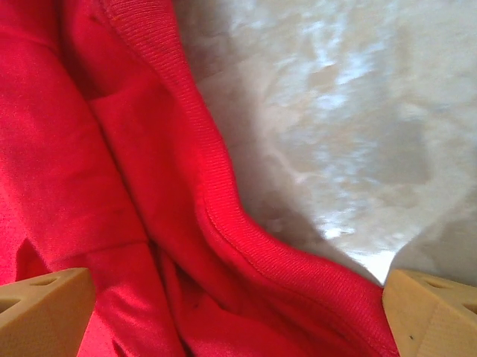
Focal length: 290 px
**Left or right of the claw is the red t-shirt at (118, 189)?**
Left

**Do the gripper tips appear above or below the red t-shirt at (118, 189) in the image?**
Below

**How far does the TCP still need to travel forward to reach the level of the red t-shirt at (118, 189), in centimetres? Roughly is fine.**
2 centimetres

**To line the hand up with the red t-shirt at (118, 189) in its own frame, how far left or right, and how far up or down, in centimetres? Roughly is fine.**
4 centimetres to the left, then 2 centimetres up

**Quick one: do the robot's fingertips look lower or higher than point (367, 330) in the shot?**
Higher

